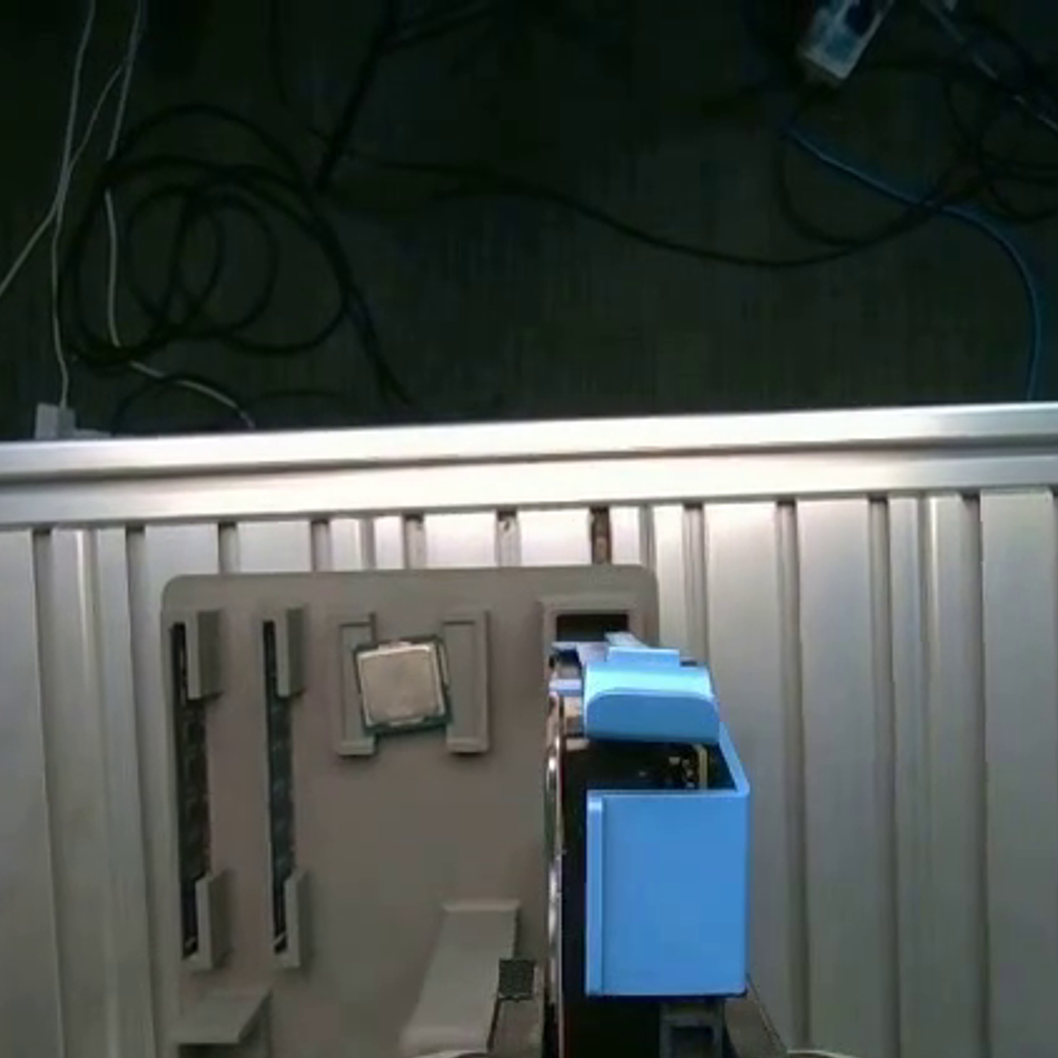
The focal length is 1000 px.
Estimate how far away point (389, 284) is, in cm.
124.3
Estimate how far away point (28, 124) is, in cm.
124.3
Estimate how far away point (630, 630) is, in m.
0.407
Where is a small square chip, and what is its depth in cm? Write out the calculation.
Location: (404, 688)
Edge pixels: (397, 640), (408, 730)
Size in the image = √((408 − 397)² + (730 − 640)²) = 91 px
Physical size ≈ 3.7 cm
Depth = focal length × physical size / size in the image = 1000 × 3.7 / 91 = 40.7 cm
